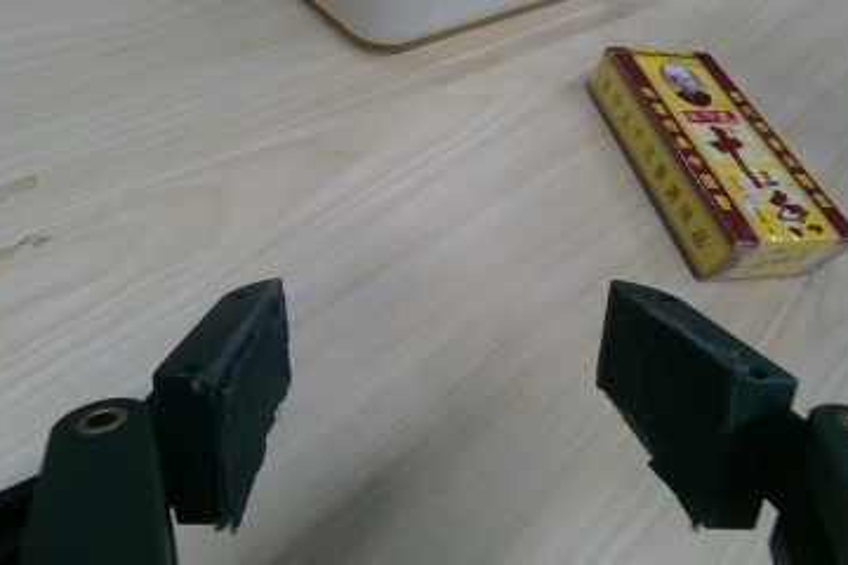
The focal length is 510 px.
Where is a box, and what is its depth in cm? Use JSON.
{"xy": [754, 222], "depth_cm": 18.7}
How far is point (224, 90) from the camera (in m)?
0.216
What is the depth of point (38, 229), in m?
0.165
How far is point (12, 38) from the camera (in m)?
0.213
